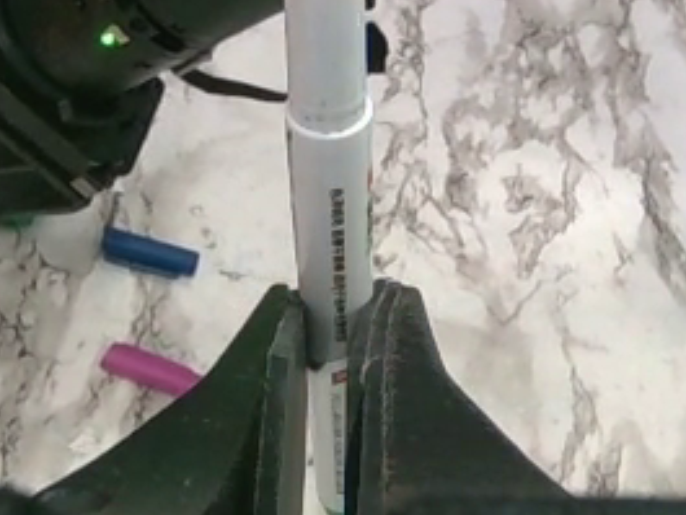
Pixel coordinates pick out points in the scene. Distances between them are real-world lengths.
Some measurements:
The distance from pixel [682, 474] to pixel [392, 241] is 172 mm.
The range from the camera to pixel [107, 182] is 356 mm.
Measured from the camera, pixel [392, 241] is 490 mm away.
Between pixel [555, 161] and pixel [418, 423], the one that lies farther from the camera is pixel [555, 161].
